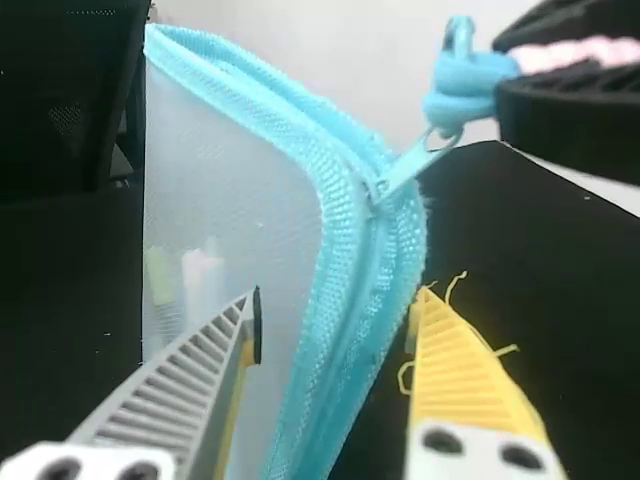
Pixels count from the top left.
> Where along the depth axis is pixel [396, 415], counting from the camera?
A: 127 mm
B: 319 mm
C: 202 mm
B
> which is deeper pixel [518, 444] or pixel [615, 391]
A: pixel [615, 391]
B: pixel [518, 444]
A
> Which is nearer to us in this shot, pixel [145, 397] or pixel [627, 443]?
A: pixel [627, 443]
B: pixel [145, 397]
B
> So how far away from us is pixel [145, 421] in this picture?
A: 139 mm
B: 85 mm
B
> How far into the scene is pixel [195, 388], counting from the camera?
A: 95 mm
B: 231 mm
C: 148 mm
A
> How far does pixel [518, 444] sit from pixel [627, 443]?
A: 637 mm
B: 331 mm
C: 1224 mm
B
